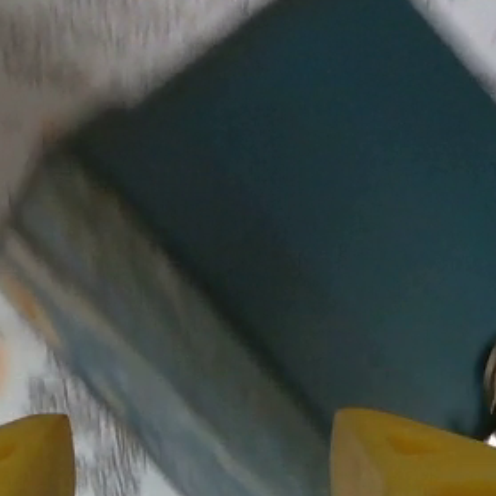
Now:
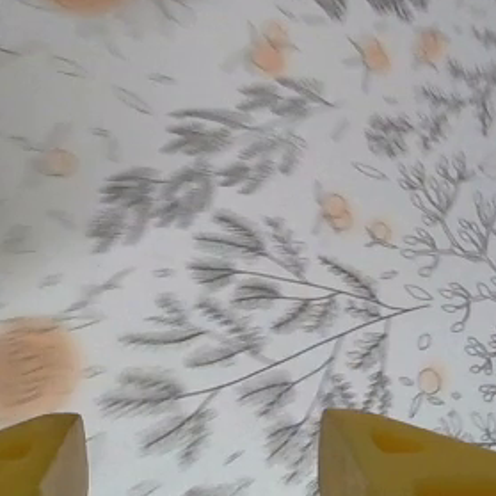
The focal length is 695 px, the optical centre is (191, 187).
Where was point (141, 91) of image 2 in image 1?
hidden
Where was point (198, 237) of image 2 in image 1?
hidden
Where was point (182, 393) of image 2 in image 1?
hidden
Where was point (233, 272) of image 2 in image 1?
hidden
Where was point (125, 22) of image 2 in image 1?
out of view
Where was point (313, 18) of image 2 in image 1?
out of view
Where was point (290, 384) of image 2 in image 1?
out of view
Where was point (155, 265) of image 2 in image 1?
hidden
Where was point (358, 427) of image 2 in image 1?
on the gripper
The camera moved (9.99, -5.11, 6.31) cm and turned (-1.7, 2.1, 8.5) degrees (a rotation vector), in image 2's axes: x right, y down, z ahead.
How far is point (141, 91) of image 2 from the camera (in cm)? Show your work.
Same point in image 1: hidden, so can't triangulate
Depth by eye ~ 23.7 cm
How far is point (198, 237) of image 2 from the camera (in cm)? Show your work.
Same point in image 1: hidden, so can't triangulate
Depth by eye ~ 22.9 cm
